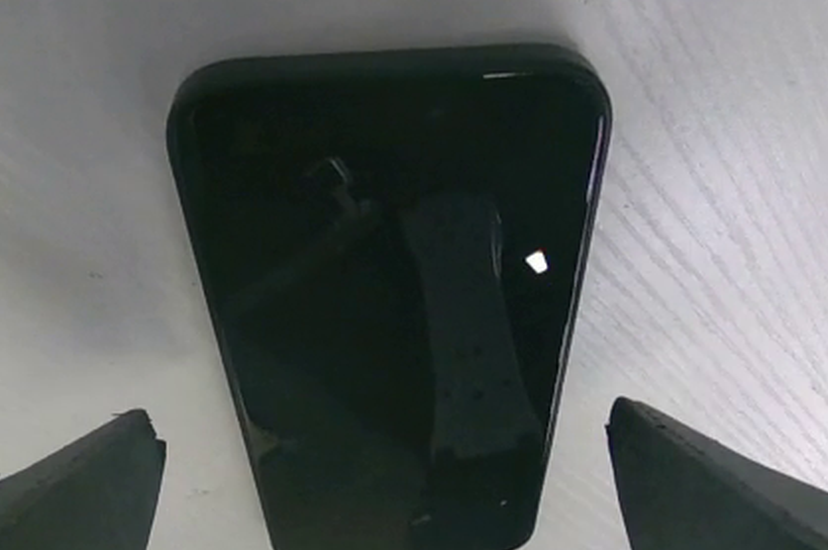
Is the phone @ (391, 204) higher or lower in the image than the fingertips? higher
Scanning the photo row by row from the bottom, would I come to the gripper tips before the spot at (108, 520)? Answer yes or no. no
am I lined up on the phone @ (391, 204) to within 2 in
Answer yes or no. yes
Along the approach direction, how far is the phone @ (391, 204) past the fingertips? 0.021 m
